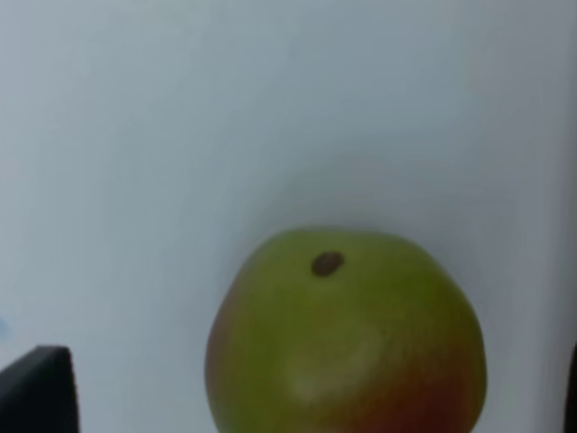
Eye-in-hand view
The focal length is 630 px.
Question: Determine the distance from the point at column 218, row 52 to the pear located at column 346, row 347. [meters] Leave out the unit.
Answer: 0.087

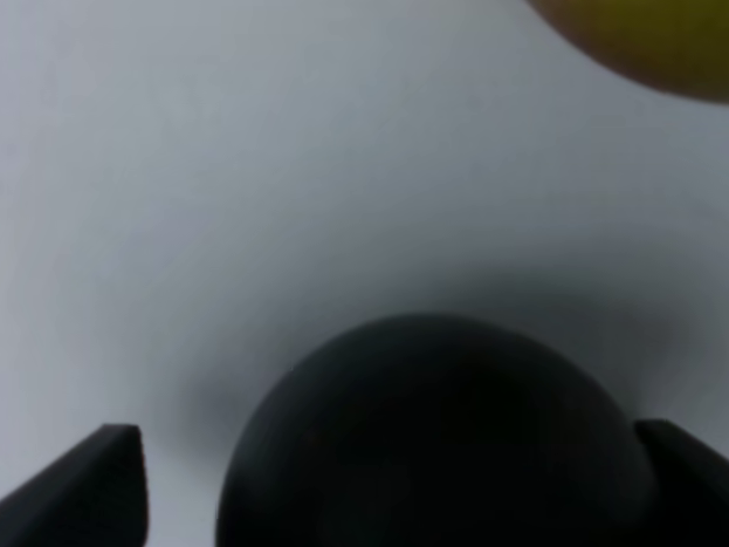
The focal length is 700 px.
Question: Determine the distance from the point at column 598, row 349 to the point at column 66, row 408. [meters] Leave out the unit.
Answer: 0.100

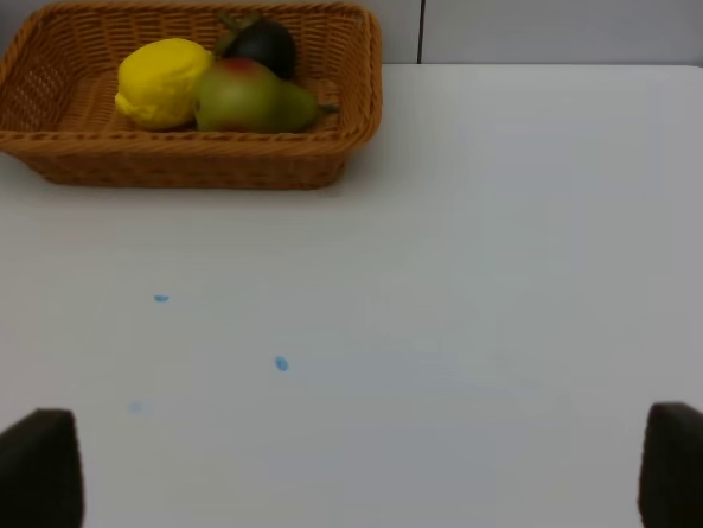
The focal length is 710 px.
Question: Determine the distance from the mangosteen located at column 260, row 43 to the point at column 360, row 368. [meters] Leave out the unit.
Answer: 0.276

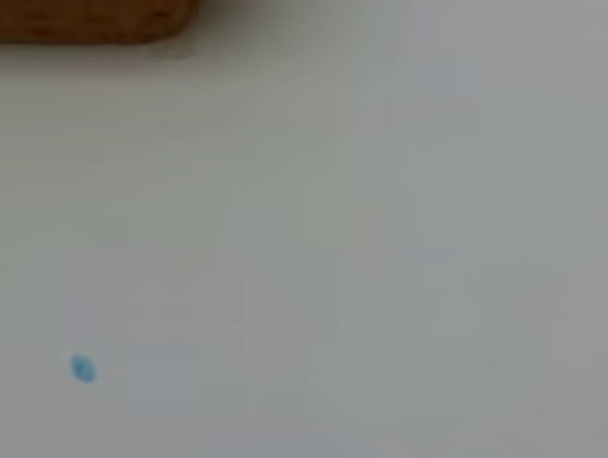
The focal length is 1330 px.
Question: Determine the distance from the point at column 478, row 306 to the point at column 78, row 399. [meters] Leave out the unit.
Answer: 0.139

